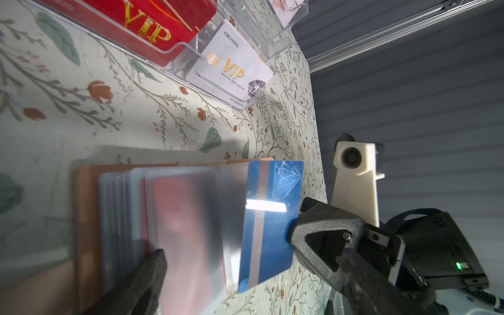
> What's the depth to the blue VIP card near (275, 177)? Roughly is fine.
Around 0.13m
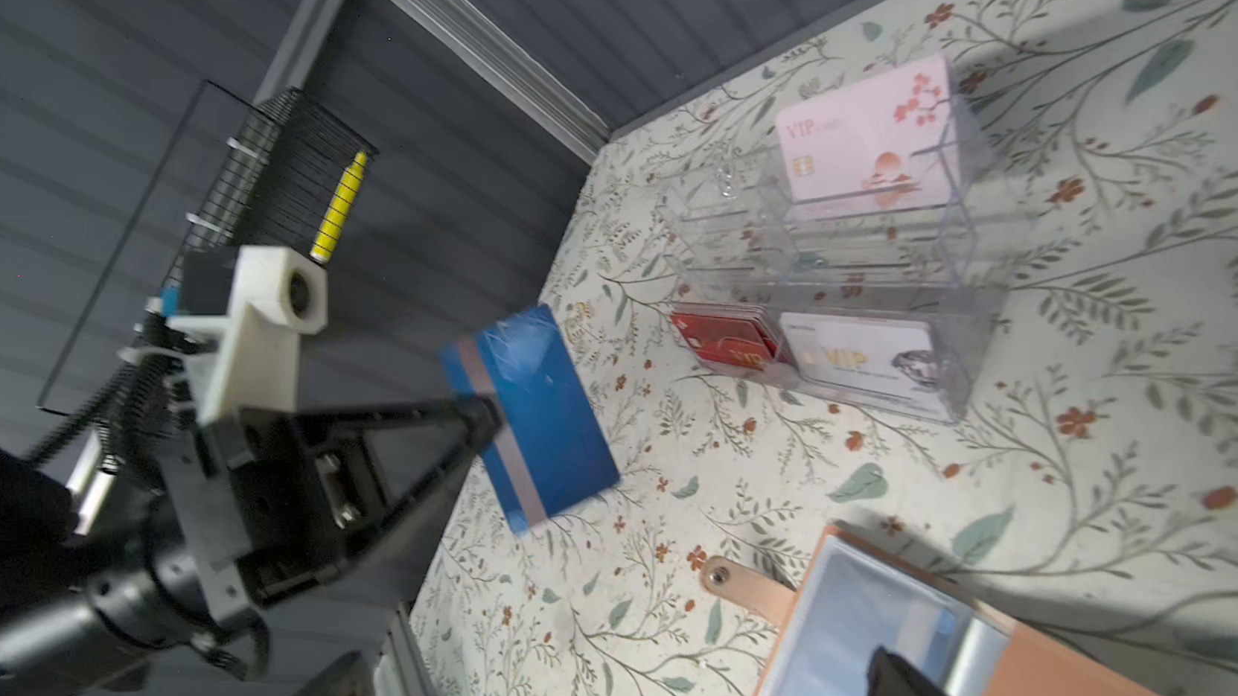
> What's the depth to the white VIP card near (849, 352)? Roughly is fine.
Around 0.27m
